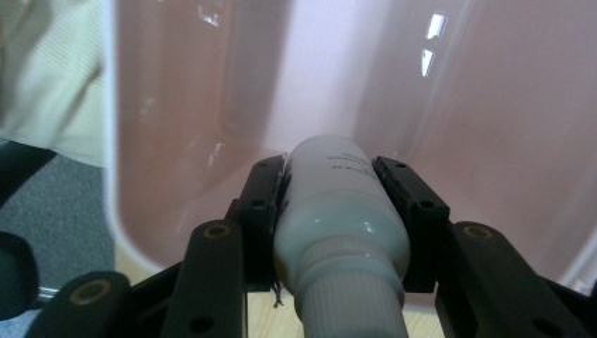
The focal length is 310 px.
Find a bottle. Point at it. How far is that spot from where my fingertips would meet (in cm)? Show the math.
Where the fingertips would meet: pixel (321, 192), depth: about 11.2 cm
Bottle: pixel (341, 237), depth: about 6.8 cm
Ahead = object depth - fingertip depth = 6.8 - 11.2 = -4.4 cm
Right of the fingertips: about 0.1 cm
Down from the fingertips: about 0.7 cm
Distance = sqrt(ahead^2 + right^2 + down^2) = sqrt((-4.4)^2 + 0.1^2 + 0.7^2) = 4.5 cm
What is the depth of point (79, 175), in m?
0.864
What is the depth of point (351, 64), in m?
0.194
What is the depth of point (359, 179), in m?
0.081
